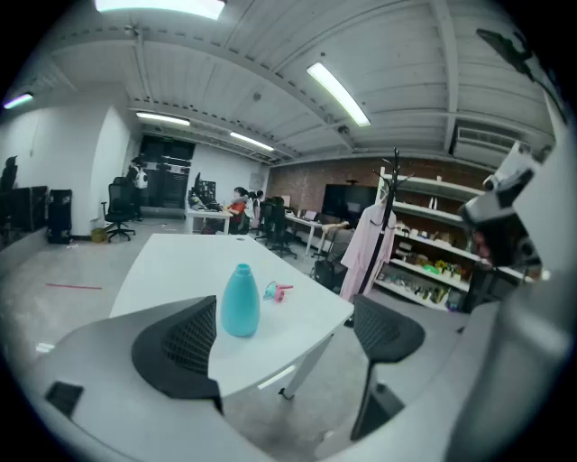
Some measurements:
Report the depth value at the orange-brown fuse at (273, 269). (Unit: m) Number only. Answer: not in the image
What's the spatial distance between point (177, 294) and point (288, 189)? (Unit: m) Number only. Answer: 4.91
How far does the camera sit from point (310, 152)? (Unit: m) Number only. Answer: 4.14
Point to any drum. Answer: no drum in view
